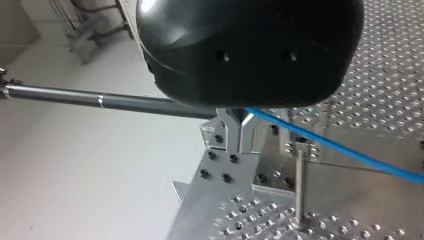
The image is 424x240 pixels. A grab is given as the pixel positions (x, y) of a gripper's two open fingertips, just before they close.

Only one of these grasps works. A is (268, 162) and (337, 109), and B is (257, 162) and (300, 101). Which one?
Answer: B

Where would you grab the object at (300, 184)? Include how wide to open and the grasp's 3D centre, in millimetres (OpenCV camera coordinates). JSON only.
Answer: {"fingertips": [[275, 110], [338, 159]], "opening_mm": 69, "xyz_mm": [71, 5, 240]}

